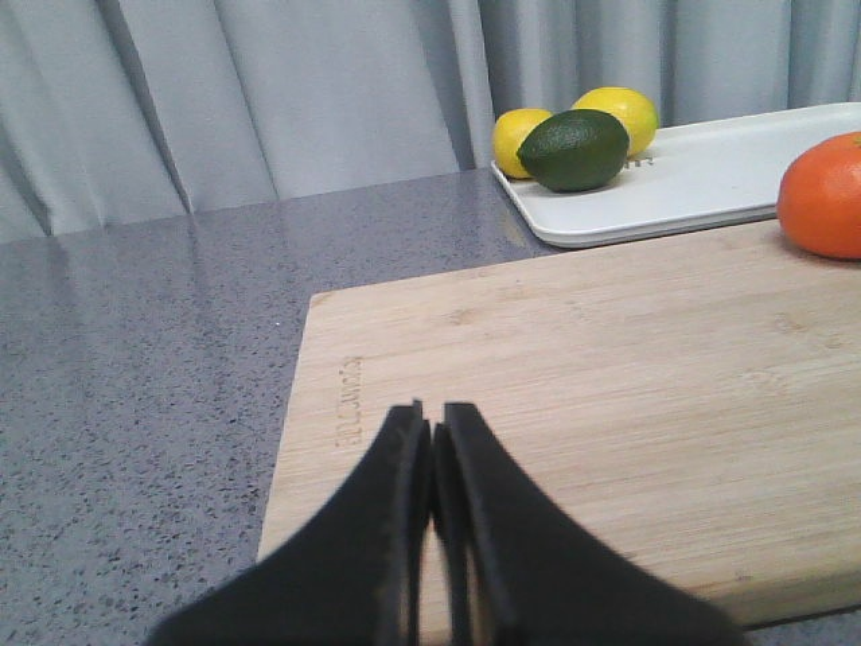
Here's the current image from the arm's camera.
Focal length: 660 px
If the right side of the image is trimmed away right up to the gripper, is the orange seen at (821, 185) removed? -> yes
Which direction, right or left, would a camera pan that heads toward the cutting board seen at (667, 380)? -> right
